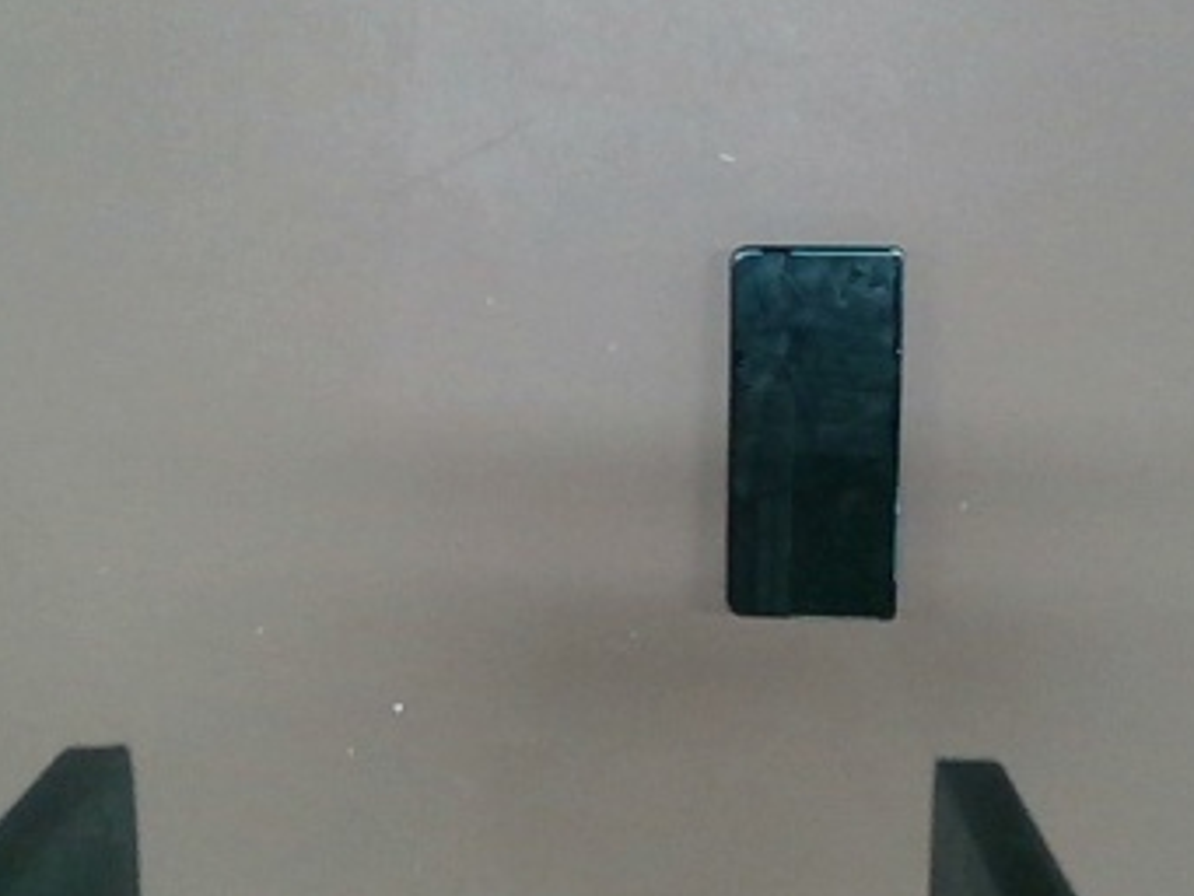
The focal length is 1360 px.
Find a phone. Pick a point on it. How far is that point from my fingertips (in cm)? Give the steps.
Where the fingertips would meet: pixel (546, 789), depth ≈ 16.4 cm
Phone: pixel (817, 432), depth ≈ 57.1 cm
Ahead = object depth − fingertip depth = 57.1 − 16.4 = 40.7 cm
Right of the fingertips ≈ 8.7 cm
Down from the fingertips ≈ -0.2 cm
Distance = √(ahead² + right² + down²) = √(40.7² + 8.7² + (-0.2)²) = 41.6 cm
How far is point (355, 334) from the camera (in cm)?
58.2
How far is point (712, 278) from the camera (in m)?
0.57
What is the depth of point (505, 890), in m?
0.60
